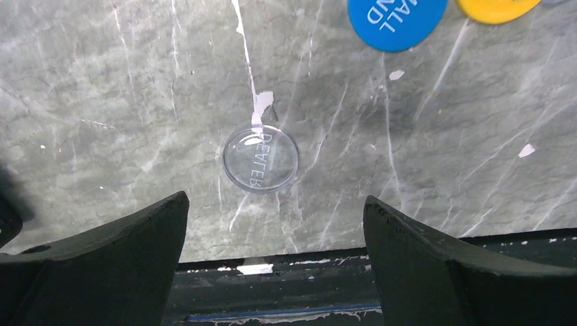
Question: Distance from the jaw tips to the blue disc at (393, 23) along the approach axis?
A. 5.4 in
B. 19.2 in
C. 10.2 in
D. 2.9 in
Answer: D. 2.9 in

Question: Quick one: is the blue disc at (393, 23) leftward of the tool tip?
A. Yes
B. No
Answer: B. No

